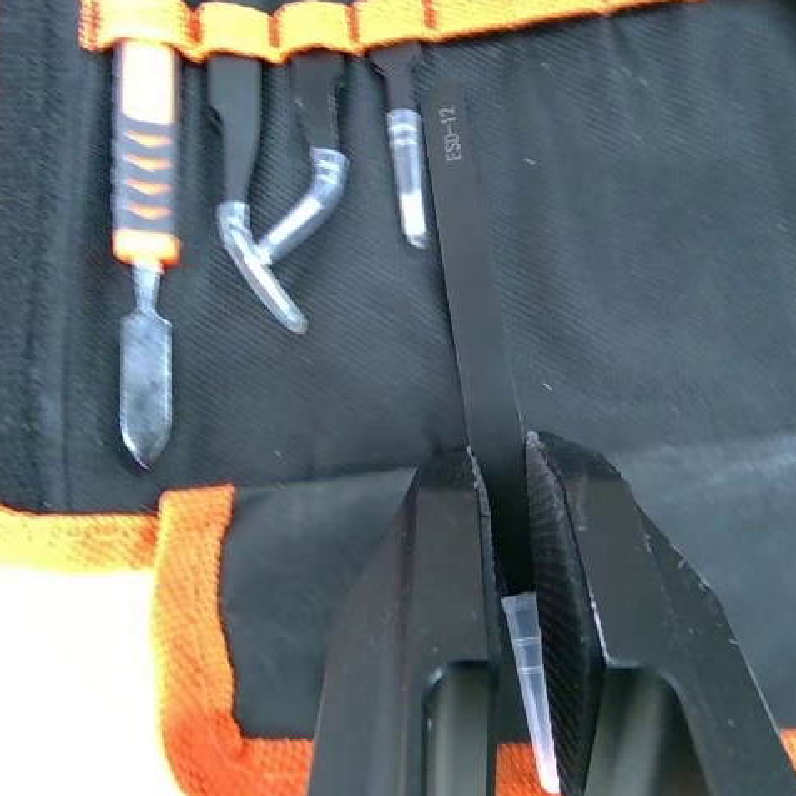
How wide is the orange-striped handle, so I know how far to open the claw (millimeters)? Answer: 10 millimetres
